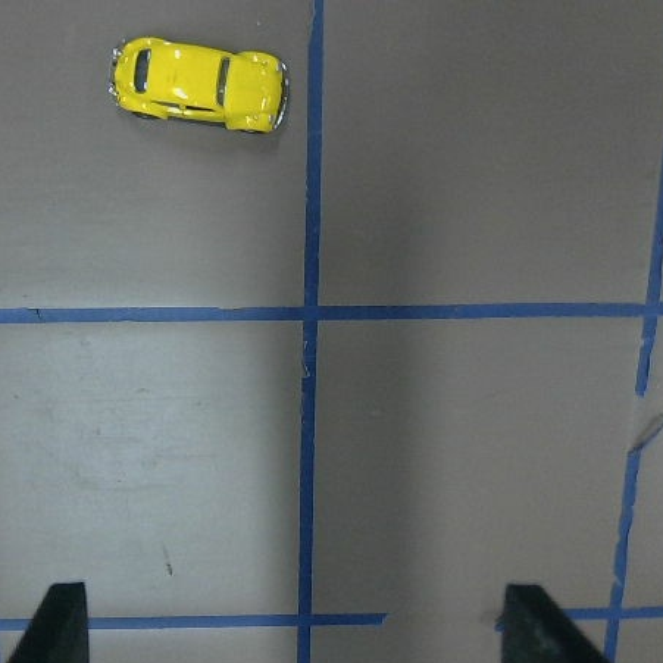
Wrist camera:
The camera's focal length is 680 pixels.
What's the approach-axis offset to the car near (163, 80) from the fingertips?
28.3 cm along the approach axis.

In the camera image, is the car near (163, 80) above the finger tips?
Yes.

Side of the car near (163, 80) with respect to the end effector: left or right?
left

